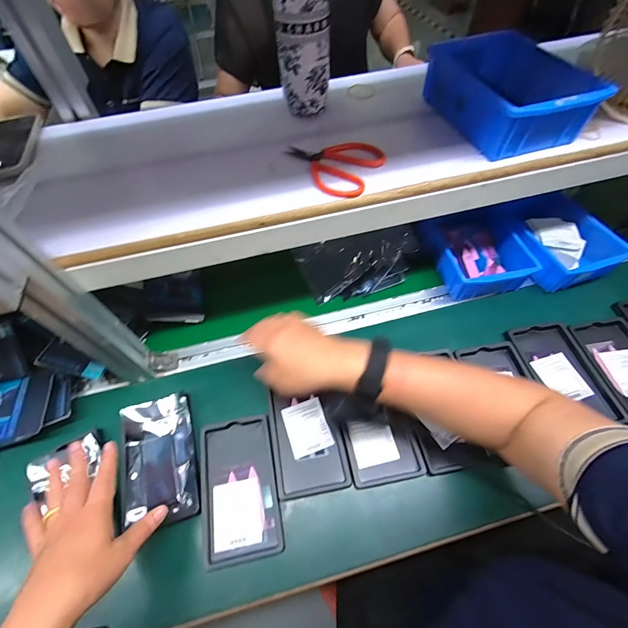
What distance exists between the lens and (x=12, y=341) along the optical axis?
47.8 cm

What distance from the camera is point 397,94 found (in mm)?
495

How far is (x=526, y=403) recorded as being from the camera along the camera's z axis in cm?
32.2

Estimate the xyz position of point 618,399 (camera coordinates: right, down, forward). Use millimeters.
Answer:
(423, 118, 460)

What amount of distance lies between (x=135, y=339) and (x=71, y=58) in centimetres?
42.6

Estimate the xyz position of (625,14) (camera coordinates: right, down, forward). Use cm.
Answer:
(36.7, -35.4, 38.5)

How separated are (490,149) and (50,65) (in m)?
0.587

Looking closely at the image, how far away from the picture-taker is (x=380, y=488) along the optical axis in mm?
416

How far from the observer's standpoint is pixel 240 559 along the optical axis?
0.382 metres

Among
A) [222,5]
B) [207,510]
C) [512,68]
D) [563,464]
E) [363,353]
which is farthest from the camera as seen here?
[222,5]

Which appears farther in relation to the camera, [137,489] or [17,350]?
[17,350]

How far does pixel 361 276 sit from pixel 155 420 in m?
0.390

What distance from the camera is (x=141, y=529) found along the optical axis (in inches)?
12.82

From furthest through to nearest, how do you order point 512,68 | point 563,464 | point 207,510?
1. point 512,68
2. point 207,510
3. point 563,464

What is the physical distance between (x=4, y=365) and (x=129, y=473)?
0.882ft

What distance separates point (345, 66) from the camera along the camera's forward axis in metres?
0.925

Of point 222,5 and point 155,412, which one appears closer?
point 155,412

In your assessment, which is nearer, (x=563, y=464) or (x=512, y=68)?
(x=563, y=464)

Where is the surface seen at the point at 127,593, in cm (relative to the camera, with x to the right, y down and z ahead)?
(-21.8, 32.7, 37.9)

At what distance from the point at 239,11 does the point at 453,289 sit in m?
0.809

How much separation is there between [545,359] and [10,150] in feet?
2.730

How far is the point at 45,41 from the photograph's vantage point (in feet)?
1.347

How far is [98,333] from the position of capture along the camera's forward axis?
38.4 centimetres
